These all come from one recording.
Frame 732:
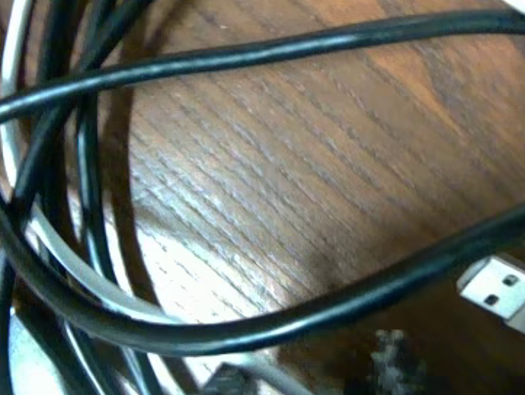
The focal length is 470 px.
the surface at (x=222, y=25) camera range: 0.11m
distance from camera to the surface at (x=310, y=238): 0.11m
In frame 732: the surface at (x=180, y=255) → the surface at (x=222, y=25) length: 0.05m
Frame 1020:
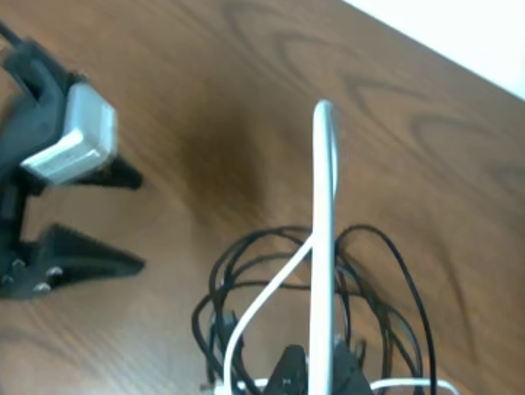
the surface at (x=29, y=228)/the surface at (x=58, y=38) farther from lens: the surface at (x=58, y=38)
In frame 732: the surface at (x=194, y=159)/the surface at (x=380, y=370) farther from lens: the surface at (x=194, y=159)
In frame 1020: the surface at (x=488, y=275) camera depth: 0.48m
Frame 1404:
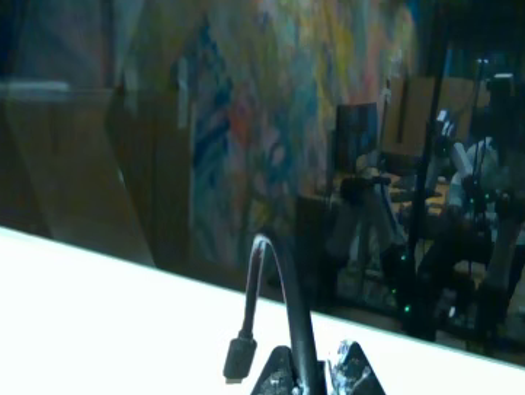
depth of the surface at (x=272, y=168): 0.63m
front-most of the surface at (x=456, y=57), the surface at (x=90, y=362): the surface at (x=456, y=57)
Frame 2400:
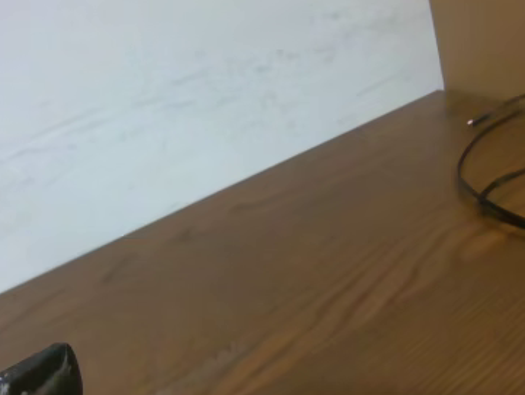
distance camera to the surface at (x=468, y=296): 0.34m
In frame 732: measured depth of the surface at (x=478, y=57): 0.10m
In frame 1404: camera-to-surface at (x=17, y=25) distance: 0.78m
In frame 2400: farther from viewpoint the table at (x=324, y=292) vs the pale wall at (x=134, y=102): the pale wall
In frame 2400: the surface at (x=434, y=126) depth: 0.63m
